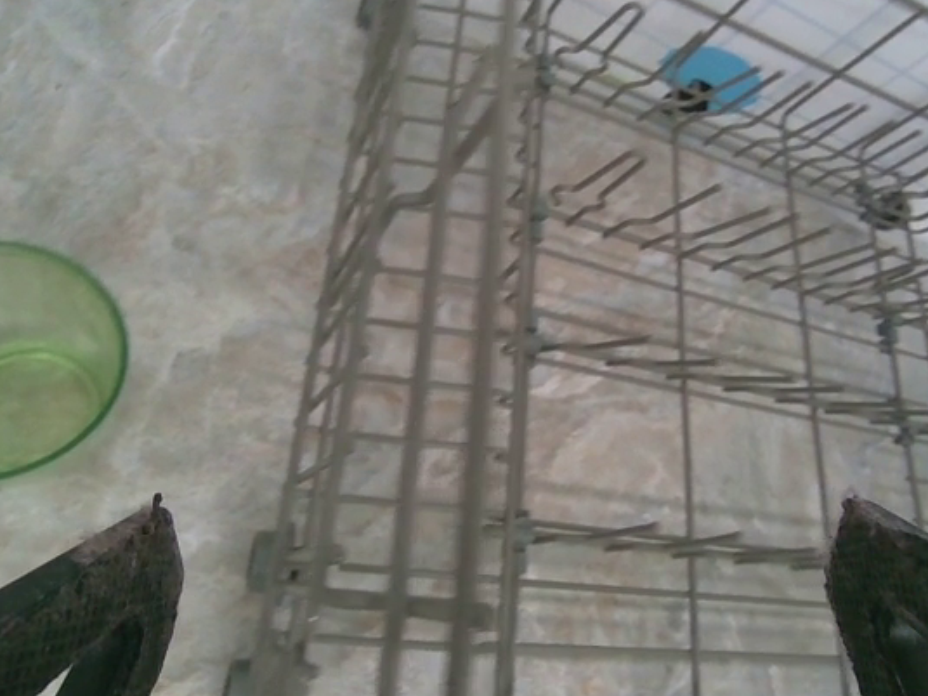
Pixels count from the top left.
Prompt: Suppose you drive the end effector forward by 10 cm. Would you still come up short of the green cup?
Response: Yes.

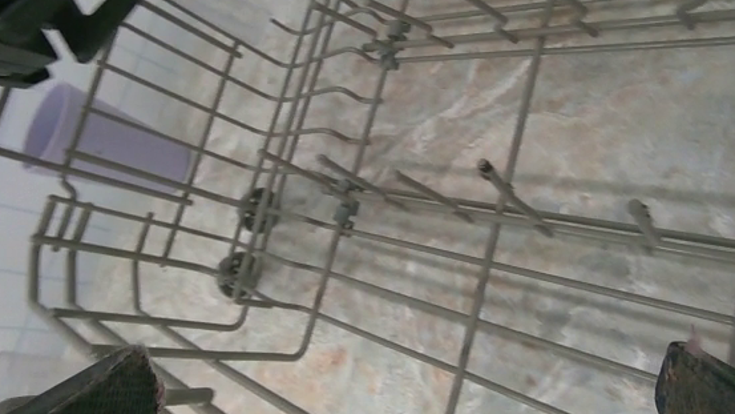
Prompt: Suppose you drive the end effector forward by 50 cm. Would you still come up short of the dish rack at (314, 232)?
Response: No.

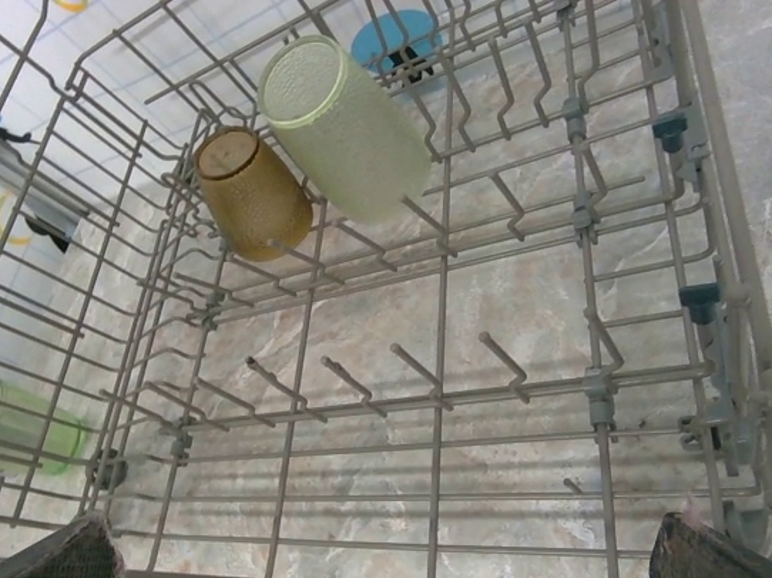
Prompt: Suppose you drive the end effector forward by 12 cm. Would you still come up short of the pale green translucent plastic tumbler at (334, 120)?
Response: Yes.

